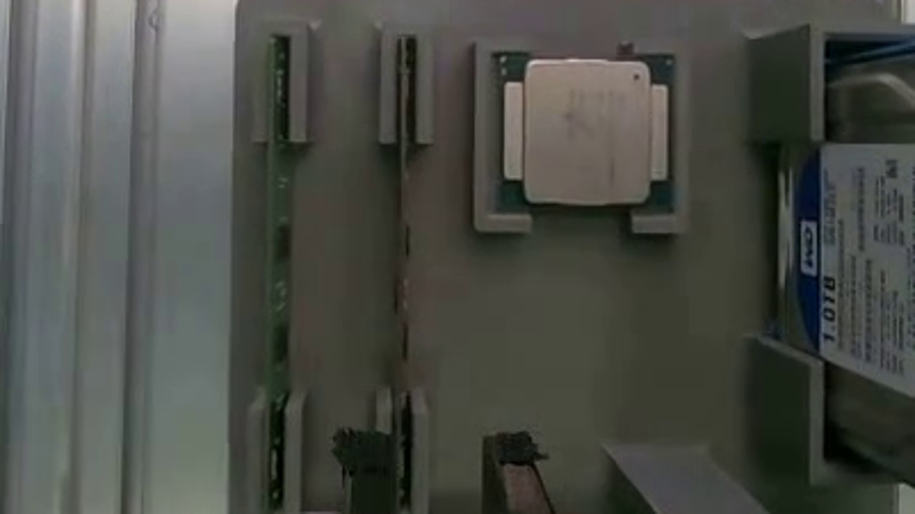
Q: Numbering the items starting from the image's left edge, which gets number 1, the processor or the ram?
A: the ram
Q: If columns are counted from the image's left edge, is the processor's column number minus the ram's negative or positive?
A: positive
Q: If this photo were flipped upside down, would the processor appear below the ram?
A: yes
